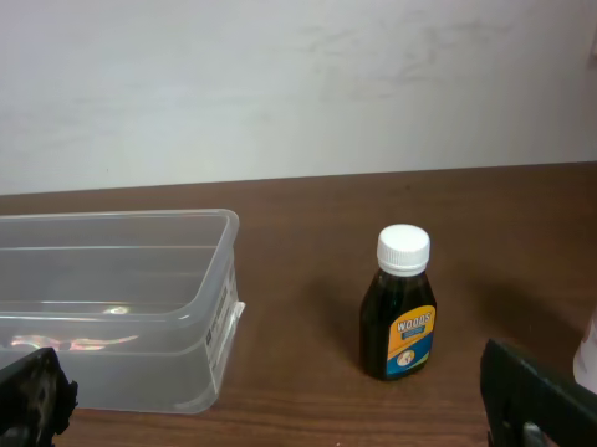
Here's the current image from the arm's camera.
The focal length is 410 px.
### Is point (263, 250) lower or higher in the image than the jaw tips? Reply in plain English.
Point (263, 250) is higher in the image.

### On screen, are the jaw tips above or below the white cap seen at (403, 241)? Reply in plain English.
The jaw tips appear below the white cap seen at (403, 241) in the photo.

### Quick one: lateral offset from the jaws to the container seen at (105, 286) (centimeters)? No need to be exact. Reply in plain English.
The lateral offset of the container seen at (105, 286) from the gripper fingertips is 15 centimeters left.

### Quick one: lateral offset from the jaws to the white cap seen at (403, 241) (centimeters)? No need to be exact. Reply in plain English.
The lateral offset of the white cap seen at (403, 241) from the gripper fingertips is 9 centimeters right.

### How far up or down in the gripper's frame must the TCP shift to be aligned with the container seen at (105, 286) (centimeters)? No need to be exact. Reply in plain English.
The gripper's vertical error to the container seen at (105, 286), expressed in its own frame, is 15 centimeters down.

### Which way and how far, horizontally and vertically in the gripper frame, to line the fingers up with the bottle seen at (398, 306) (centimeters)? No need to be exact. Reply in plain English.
To line the gripper up with the bottle seen at (398, 306) in its own frame, it should move 9 centimeters right and 8 centimeters down.

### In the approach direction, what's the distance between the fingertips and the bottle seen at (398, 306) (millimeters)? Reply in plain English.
Counting only the direction the gripper points, the bottle seen at (398, 306) is ahead of the jaw tips by 138 millimeters.

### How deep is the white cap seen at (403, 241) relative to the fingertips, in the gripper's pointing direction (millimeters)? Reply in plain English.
Projected onto the approach axis, the distance from the fingertips to the white cap seen at (403, 241) comes to 145 millimeters.

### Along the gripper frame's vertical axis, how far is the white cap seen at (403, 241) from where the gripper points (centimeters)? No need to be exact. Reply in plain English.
The gripper's vertical error to the white cap seen at (403, 241), expressed in its own frame, is 4 centimeters down.

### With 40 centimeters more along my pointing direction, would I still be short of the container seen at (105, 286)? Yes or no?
No.

